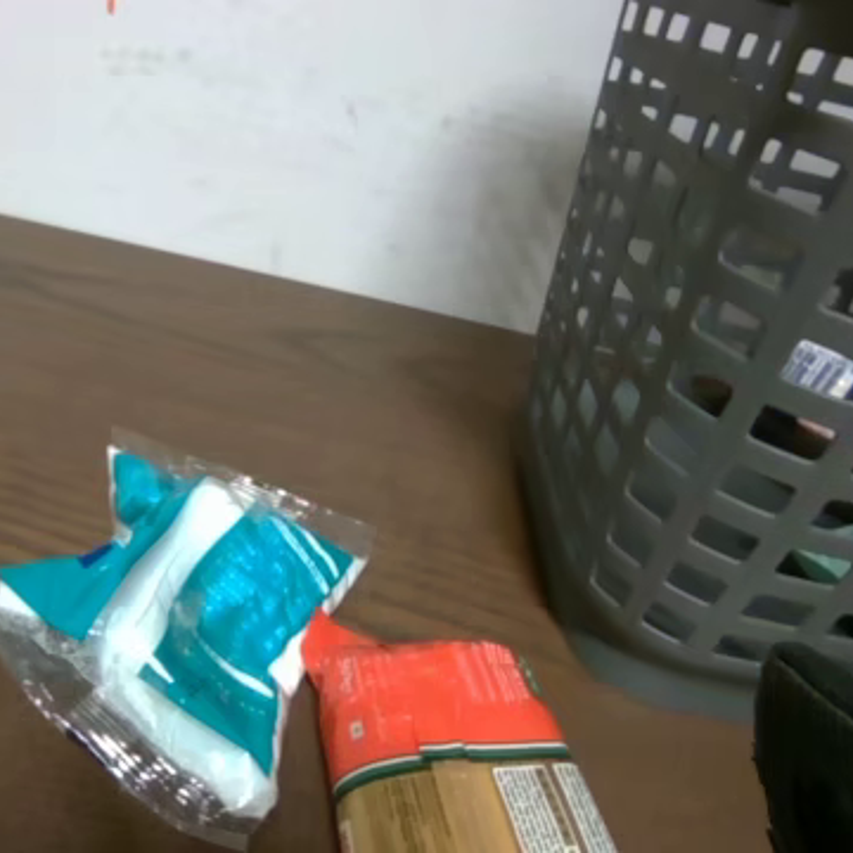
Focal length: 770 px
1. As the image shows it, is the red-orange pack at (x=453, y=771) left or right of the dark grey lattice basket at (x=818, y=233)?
left
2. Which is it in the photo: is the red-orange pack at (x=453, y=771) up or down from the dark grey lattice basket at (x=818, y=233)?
down
